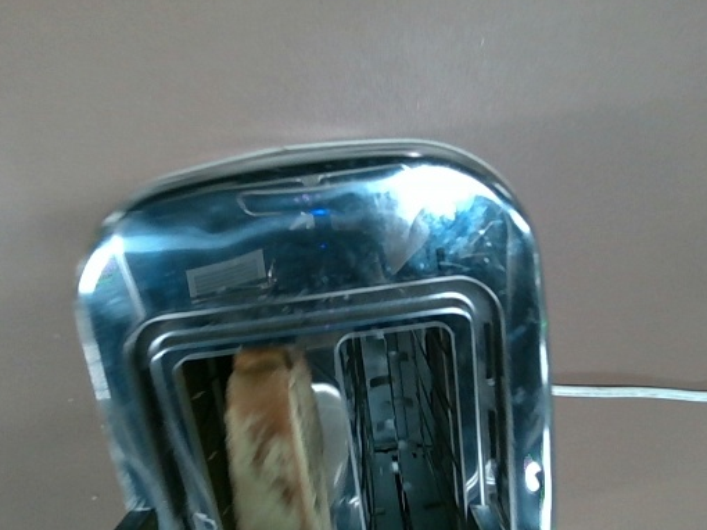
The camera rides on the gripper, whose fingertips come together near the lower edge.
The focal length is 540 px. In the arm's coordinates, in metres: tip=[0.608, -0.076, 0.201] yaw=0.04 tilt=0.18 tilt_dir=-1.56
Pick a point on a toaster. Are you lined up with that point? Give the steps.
Toaster: at (380, 257)
Spot straight below the gripper: (315, 496)
Error right in the picture ≈ 0.021 m
Error up in the picture ≈ 0.076 m
Picture right, in the arm's axes = (cos(yaw), sin(yaw)) = (cos(0.04), sin(0.04)) = (0.999, 0.040)
Picture up, in the arm's axes = (-sin(yaw), cos(yaw)) = (-0.040, 0.999)
Move = error right × picture right + error up × picture up = 0.021 × (0.999, 0.040) + 0.076 × (-0.040, 0.999) = (0.018, 0.077) m
New position = tip + move = (0.608, -0.076) + (0.018, 0.077) = (0.626, 0.001) m
Length of the move = √(0.018² + 0.077²) = 0.079 m
Lined up (within 0.02 m)? 0.079 ≥ 0.02, so no
